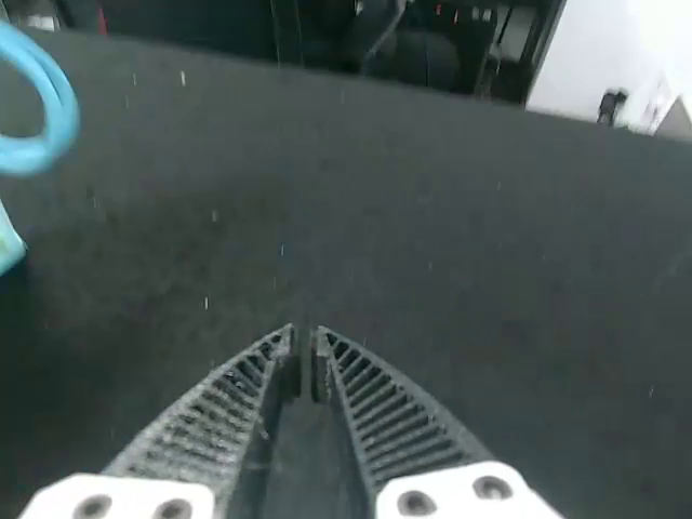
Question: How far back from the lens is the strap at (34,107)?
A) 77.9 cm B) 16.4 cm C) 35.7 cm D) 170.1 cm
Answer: C

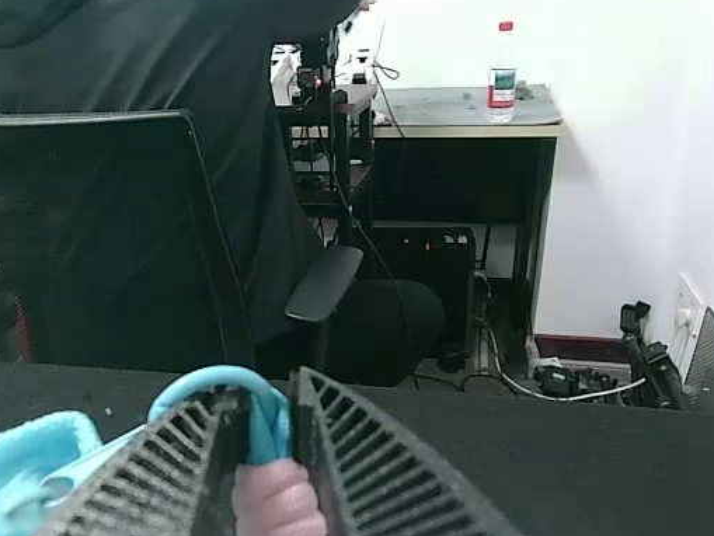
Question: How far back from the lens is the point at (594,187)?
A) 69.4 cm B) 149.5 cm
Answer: B

